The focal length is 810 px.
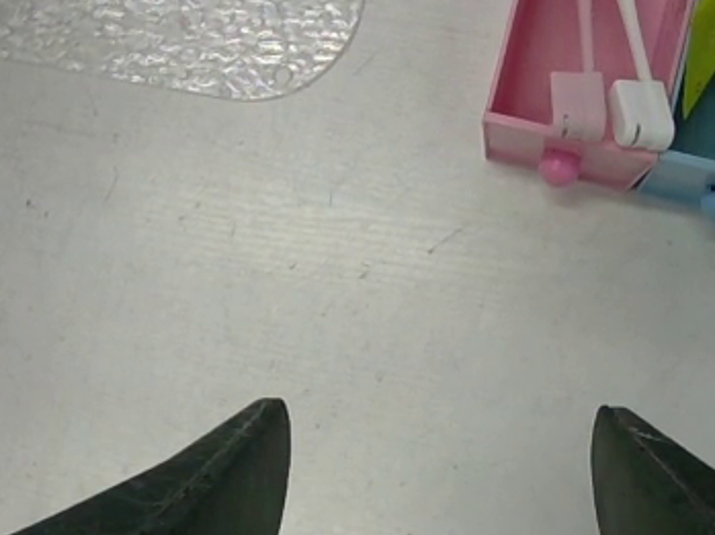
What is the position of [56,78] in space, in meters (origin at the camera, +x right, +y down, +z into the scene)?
(-0.155, -0.097, 0.447)

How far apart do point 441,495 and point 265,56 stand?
241mm

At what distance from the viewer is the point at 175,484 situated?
0.102 metres

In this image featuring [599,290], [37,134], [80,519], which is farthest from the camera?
[37,134]

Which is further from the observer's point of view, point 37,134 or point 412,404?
point 37,134

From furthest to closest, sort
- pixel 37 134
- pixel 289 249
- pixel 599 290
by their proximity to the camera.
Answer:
pixel 37 134 > pixel 289 249 > pixel 599 290

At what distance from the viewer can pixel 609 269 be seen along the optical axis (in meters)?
0.392

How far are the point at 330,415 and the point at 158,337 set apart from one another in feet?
0.320

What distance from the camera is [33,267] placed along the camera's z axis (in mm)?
440

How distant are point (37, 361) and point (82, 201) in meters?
0.086

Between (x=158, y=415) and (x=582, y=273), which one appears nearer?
(x=582, y=273)

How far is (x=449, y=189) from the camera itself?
0.408m

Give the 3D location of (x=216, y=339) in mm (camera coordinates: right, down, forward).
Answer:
(-71, 37, 421)

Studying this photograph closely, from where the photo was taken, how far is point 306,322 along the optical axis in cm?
41.4

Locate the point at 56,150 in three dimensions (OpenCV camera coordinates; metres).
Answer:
(-0.155, -0.060, 0.443)

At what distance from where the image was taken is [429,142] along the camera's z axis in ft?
1.352

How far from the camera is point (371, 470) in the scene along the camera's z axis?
40.3cm

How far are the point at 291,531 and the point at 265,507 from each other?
0.949 feet

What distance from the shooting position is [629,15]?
0.343 meters

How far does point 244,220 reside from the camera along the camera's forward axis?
0.424 metres

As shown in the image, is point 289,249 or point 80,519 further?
point 289,249

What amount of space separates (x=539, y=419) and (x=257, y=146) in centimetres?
19.9
